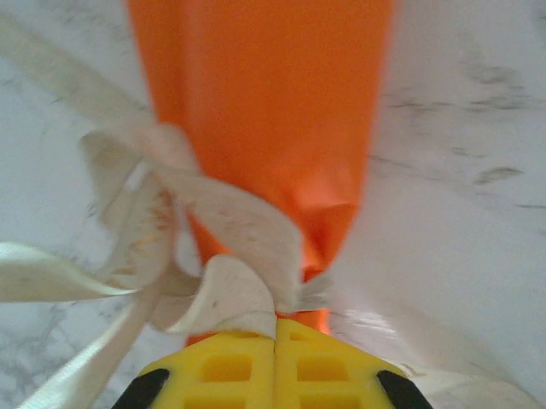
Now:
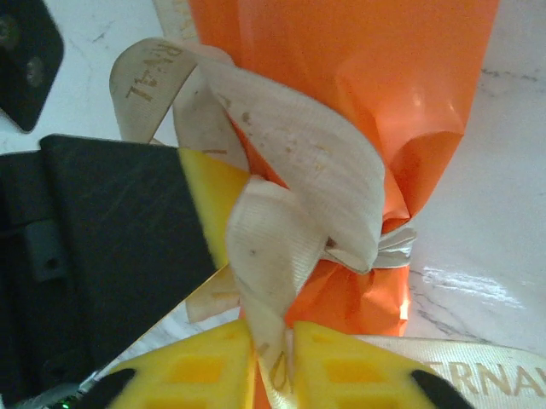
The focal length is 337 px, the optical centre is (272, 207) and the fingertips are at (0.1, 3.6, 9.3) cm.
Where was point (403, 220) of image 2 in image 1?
[319, 271]
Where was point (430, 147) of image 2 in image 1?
[334, 215]
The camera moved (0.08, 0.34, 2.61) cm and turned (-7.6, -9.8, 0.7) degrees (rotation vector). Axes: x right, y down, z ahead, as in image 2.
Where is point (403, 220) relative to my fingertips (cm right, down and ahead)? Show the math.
Match in image 1: (319, 271)
Lens distortion: small
Corrected for the turn = (319, 271) rotated by (7.6, 9.8, -0.7) degrees = (379, 226)
Parallax in x = 379 − 403 = -24 px
Pixels from centre = 379 − 272 = 107 px
Depth = (focal length × move right − pixels from centre × move ahead) / parallax = (337 × 0.08 − 107 × 2.61) / (-24) = (26.96 − 279.27) / (-24) = -252.31 / (-24) = 10.5 cm
Right of the camera = (x − centre x) × depth / focal length = (403 − 272) × 10.5 / 337 = 4.1 cm
Down from the camera = (y − centre y) × depth / focal length = (220 − 207) × 10.5 / 337 = 0.4 cm
From the fingertips = (right, down, depth) − fingertips = (4.1, 0.4, 10.5) − (0.1, 3.6, 9.3) = (4.0, -3.2, 1.2) cm
Between the fingers? no
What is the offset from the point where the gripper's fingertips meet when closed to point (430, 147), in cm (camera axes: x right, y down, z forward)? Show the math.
Match in image 1: (334, 215)
Lens distortion: small
Corrected for the turn = (334, 215) rotated by (7.6, 9.8, -0.7) degrees = (397, 168)
Parallax in x = 397 − 430 = -33 px
Pixels from centre = 397 − 272 = 125 px
Depth = (focal length × move right − pixels from centre × move ahead) / parallax = (337 × 0.08 − 125 × 2.61) / (-33) = (26.96 − 326.25) / (-33) = -299.29 / (-33) = 9.1 cm
Right of the camera = (x − centre x) × depth / focal length = (430 − 272) × 9.1 / 337 = 4.3 cm
Down from the camera = (y − centre y) × depth / focal length = (147 − 207) × 9.1 / 337 = -1.6 cm
From the fingertips = (right, down, depth) − fingertips = (4.3, -1.6, 9.1) − (0.1, 3.6, 9.3) = (4.2, -5.2, -0.2) cm
Between the fingers? no
